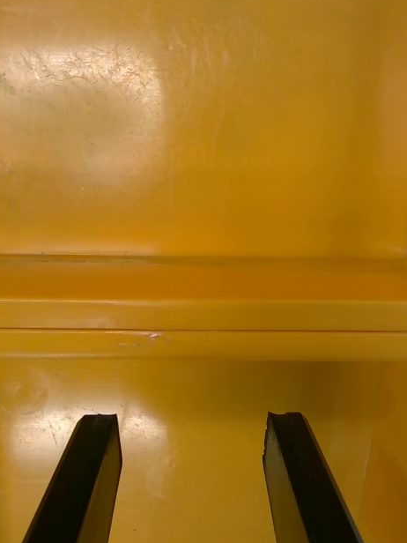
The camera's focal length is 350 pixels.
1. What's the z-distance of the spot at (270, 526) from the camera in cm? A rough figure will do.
28
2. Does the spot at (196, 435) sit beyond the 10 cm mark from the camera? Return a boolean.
True
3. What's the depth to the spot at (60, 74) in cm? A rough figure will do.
19
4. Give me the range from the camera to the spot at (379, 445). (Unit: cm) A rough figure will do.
25
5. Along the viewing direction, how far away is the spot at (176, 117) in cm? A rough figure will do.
20
